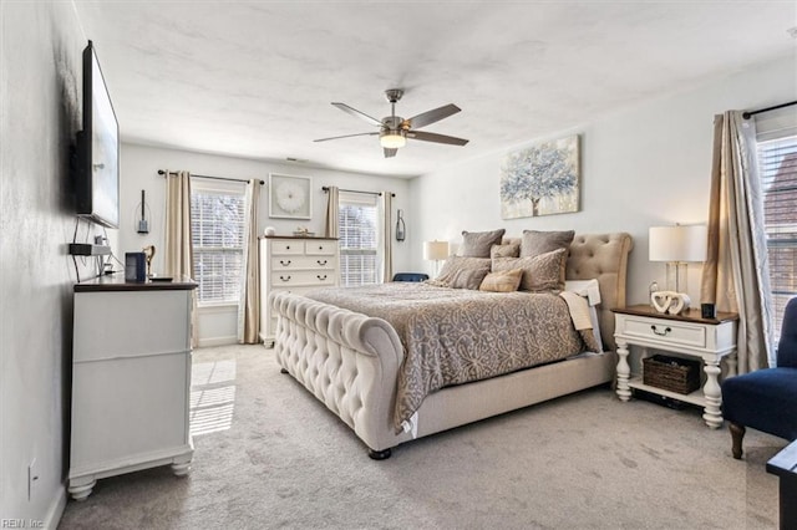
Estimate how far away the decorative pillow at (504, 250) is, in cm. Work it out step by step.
Endpoints: (490, 251), (519, 250)
True size: about 31.1 cm
Size in pixels = sqrt((519 - 490)^2 + (251 - 250)^2) = 29 px
Focal length: about 390 px
Depth = focal length * true size / size in pixels = 390 * 31.1 / 29 = 418.2 cm
